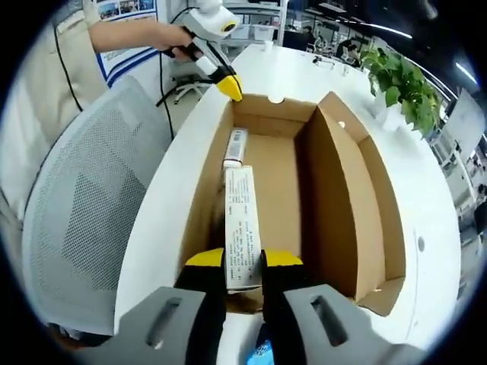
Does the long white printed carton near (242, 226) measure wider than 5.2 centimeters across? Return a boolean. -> false
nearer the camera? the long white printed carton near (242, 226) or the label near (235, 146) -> the long white printed carton
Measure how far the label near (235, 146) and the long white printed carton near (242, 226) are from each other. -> around 16.1 centimeters
